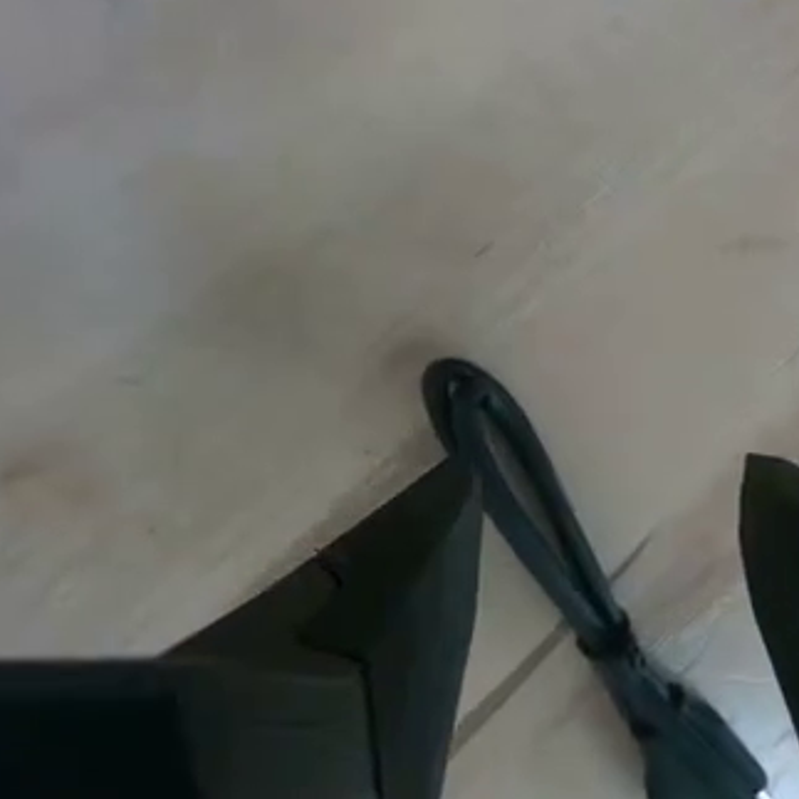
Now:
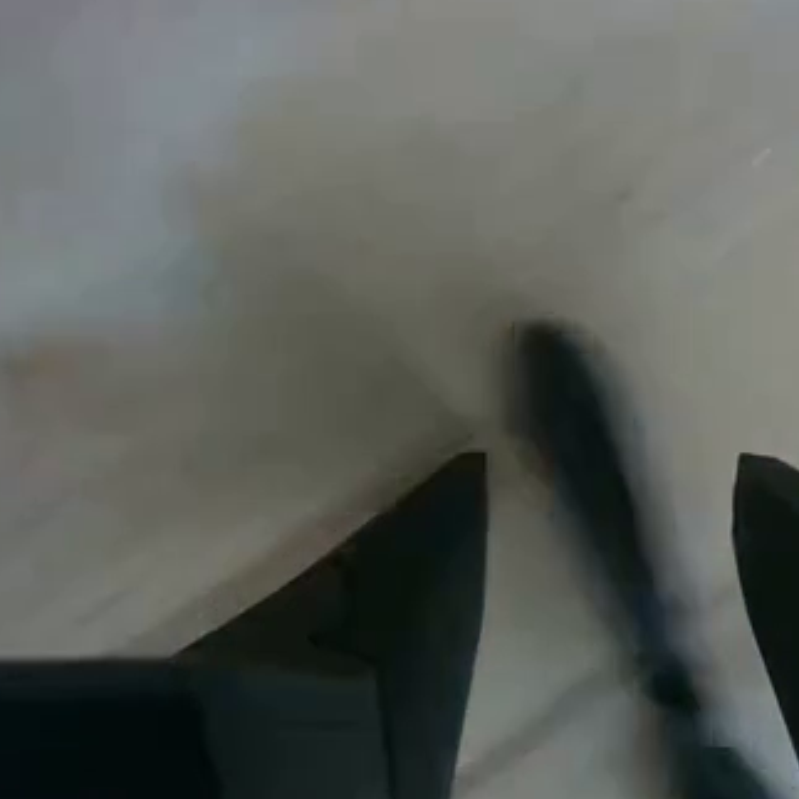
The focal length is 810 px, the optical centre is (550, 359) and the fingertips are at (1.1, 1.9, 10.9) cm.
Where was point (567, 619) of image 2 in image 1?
[523, 596]
